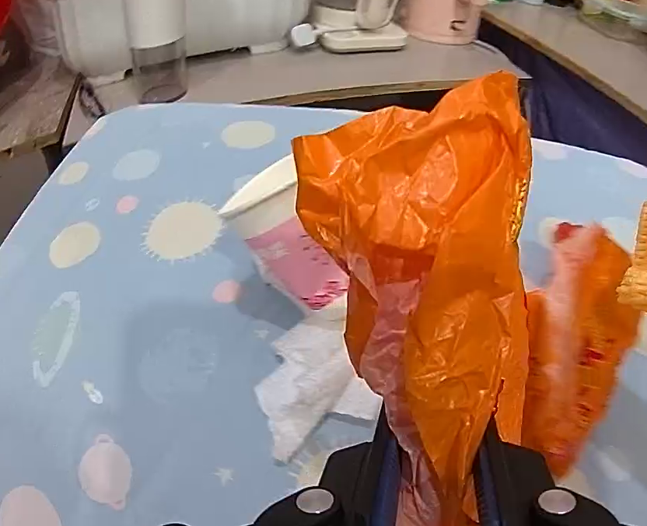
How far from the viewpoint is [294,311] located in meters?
0.310

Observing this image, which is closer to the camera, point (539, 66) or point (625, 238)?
point (625, 238)

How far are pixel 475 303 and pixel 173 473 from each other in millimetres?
213

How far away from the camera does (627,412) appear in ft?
0.830

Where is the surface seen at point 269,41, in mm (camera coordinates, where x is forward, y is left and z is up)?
(675, 96, 333)

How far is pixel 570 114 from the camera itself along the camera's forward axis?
716 mm

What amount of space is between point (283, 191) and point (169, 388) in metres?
0.136

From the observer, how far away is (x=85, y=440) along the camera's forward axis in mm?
244

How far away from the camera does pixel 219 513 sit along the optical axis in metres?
0.220

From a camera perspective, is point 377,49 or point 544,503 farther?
point 377,49

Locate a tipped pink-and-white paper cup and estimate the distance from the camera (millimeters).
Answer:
[287,240], 245 millimeters

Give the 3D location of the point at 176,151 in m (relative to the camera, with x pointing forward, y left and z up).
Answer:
(0.436, 0.143, 0.105)

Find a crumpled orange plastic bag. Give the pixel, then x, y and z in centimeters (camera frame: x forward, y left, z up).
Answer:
(435, 263), at (8.5, -2.0, 0.0)

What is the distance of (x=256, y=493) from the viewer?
228 millimetres

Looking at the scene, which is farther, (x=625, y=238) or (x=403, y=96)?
(x=403, y=96)

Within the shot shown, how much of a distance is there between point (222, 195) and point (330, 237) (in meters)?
0.305

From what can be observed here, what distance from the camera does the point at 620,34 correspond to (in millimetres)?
746

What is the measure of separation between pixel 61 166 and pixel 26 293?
168 mm

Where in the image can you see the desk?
[7,325]

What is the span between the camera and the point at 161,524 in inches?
8.43
